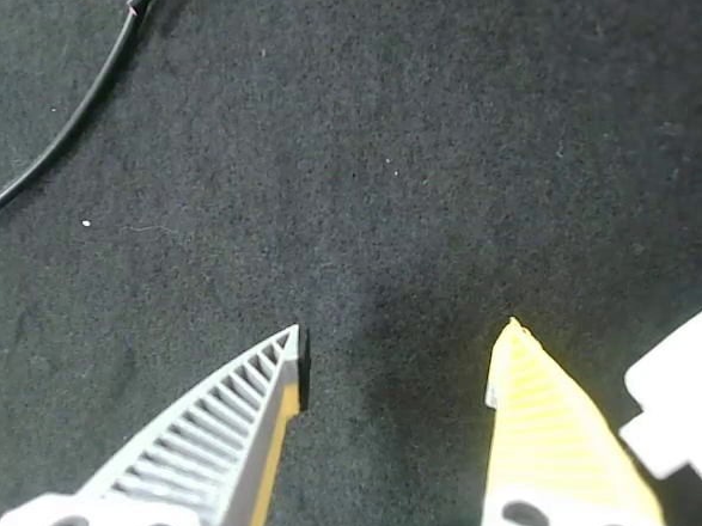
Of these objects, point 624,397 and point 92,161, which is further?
point 92,161

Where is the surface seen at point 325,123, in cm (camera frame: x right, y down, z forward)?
(-0.7, -3.9, 15.1)

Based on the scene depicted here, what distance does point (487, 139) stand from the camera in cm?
13.8

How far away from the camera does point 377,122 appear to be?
14.7 cm

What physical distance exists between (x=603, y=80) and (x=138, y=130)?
13.2 cm

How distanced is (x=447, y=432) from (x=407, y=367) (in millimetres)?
18

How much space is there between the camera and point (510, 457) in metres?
0.09

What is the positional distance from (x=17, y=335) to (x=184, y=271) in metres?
0.07

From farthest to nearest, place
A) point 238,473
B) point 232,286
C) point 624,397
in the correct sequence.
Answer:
point 232,286, point 624,397, point 238,473

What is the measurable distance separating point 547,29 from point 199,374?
130 millimetres

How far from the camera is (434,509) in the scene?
13.4cm

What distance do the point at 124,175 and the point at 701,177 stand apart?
15.6cm

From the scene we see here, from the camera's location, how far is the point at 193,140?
162mm

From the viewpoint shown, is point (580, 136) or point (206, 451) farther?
point (580, 136)

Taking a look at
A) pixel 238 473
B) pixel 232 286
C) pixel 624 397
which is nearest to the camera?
pixel 238 473

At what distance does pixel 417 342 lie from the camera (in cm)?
13.9

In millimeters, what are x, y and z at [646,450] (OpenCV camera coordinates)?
(59, 37, 112)

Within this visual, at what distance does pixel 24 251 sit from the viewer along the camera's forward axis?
177 millimetres

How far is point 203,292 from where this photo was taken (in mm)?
157

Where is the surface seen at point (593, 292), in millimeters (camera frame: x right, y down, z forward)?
(56, 7, 129)

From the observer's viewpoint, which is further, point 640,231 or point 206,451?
point 640,231

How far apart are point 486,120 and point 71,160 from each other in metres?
0.13

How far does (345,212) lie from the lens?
0.15 metres
